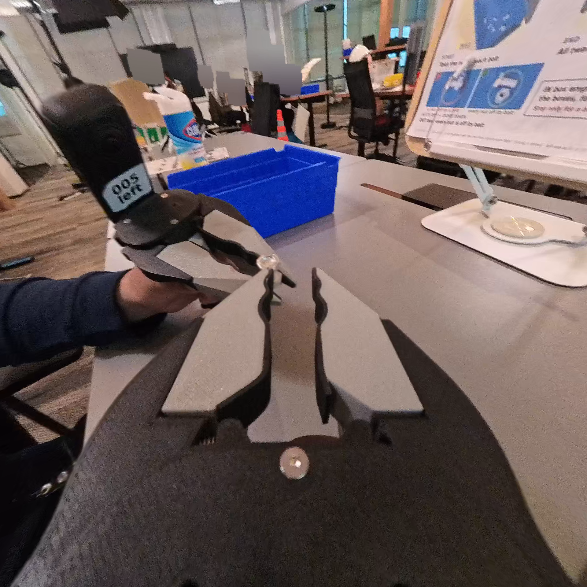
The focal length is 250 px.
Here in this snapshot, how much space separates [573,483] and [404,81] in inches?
94.74

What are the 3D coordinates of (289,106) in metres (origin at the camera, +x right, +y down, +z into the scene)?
(-0.060, -3.191, 4.211)

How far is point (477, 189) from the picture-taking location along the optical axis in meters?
0.393

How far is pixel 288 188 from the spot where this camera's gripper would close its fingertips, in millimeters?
311

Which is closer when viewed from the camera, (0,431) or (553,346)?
(553,346)

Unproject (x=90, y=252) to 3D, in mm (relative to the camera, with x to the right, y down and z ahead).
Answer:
(-1900, -381, 2300)

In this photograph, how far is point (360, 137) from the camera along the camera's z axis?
2.700 m

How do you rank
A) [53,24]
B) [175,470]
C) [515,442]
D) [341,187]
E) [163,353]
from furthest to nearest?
[53,24]
[341,187]
[515,442]
[163,353]
[175,470]

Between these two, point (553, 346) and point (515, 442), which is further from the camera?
point (553, 346)

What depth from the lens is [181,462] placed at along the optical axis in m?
0.049

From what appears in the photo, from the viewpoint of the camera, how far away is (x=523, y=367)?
0.220 m

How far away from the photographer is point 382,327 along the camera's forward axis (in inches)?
3.56

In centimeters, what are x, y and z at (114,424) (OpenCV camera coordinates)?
(-4.3, 3.2, 6.0)

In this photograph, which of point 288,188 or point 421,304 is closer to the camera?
point 421,304

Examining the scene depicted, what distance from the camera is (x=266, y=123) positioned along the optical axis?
78.77 inches

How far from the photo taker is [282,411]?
0.711 ft

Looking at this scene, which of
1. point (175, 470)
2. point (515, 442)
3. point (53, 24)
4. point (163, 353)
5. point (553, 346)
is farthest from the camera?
point (53, 24)

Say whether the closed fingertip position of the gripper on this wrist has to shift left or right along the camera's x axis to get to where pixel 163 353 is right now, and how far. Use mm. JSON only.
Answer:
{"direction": "left", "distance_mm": 41}

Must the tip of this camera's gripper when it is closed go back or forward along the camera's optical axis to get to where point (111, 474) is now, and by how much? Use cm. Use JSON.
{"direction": "back", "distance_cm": 10.2}

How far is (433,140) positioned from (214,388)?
0.410 metres

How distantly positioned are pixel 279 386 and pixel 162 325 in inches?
7.31

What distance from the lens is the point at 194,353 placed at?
0.259 feet

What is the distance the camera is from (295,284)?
18.1 cm

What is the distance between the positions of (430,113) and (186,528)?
0.466m

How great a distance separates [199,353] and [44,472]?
0.347m

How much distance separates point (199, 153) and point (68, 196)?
476.2cm

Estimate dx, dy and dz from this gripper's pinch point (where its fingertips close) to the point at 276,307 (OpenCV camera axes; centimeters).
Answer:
(-2.2, 3.3, 16.5)
